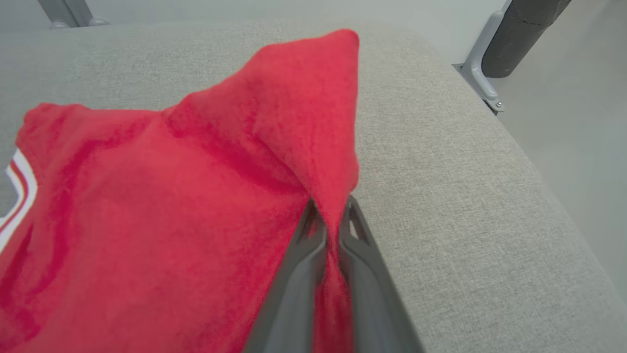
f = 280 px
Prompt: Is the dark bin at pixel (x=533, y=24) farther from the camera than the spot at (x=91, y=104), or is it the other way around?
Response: the dark bin at pixel (x=533, y=24)

